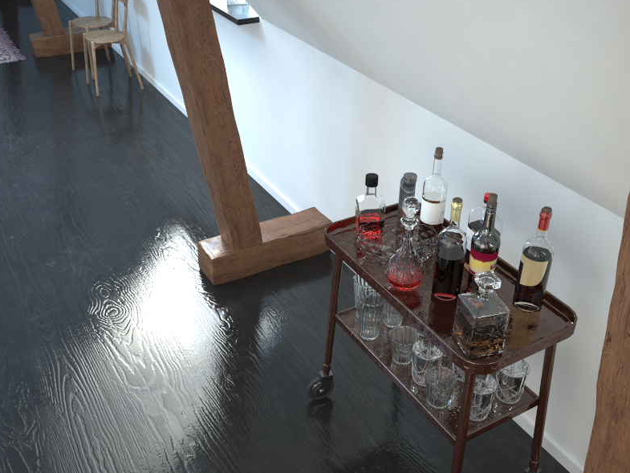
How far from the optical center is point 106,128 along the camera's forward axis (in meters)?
4.67

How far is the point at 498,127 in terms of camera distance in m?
2.05

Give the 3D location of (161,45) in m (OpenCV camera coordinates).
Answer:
(-1.05, -1.32, 4.94)

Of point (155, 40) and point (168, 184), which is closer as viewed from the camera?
point (168, 184)

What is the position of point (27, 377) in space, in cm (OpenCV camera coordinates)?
(-109, 53, 273)

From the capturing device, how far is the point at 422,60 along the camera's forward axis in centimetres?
206

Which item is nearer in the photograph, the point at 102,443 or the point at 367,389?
the point at 102,443

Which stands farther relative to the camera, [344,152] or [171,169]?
[171,169]

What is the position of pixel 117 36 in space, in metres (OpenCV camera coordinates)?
(-1.40, -1.42, 5.09)

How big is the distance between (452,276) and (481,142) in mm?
591

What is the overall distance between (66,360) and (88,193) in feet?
4.47

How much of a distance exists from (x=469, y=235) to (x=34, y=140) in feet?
11.0

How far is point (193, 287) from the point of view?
322 cm

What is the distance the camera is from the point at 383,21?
2.03m

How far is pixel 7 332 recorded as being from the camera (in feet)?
9.69

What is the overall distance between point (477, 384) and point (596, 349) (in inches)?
15.5

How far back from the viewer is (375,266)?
2124 millimetres

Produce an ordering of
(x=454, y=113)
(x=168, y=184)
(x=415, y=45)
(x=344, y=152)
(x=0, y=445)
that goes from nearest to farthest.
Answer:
(x=415, y=45) → (x=454, y=113) → (x=0, y=445) → (x=344, y=152) → (x=168, y=184)

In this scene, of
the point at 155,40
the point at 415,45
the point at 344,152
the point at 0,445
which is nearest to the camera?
the point at 415,45

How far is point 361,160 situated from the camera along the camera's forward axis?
9.89 feet

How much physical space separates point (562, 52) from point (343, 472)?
1563 mm

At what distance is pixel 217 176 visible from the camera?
2.97 meters

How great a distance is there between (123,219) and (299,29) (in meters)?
1.40
